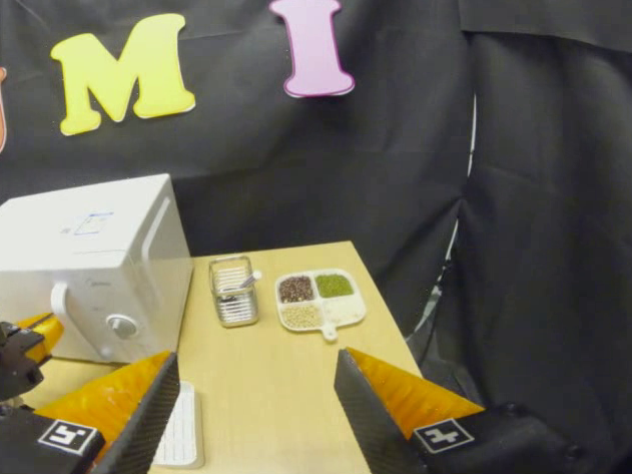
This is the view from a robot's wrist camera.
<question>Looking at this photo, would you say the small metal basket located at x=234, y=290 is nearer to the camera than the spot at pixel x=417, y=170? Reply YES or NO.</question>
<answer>YES</answer>
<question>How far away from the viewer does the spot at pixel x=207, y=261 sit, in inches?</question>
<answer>29.5 inches</answer>
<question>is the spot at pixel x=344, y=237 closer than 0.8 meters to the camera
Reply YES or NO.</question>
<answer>NO</answer>
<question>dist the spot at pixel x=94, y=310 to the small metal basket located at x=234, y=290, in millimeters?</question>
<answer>234 millimeters</answer>
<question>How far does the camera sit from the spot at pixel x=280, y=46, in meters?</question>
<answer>0.646 meters</answer>
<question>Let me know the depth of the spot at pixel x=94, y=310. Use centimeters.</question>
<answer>34.3 centimeters</answer>
